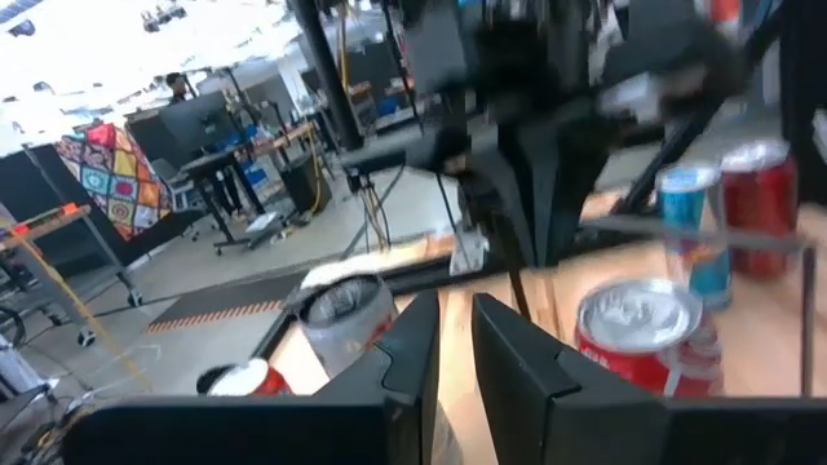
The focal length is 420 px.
Turned a quarter turn clockwise, would the red can at (648, 335) sit above the tall can at (349, 314) in the picture?
Answer:
no
Imagine a barrier running down the left edge of the frame. Which would be nearer to it sideways, the blue can at (690, 194) or the tall can at (349, 314)?
Answer:
the tall can
To narrow the gap between the red can at (648, 335) and the cola can at (251, 379) by nudging only the cola can at (251, 379), which side of the cola can at (251, 379) do you touch, left or right, in the camera's view?
Answer:
left
Moving the blue can at (690, 194) away from the photo's centre by pulling: which side is the puller on, right or left?
Answer:
right
After exchanging the positions of the blue can at (690, 194) and the red can at (648, 335), would the camera see the red can at (648, 335) as the more distant of the two?
Answer:
yes
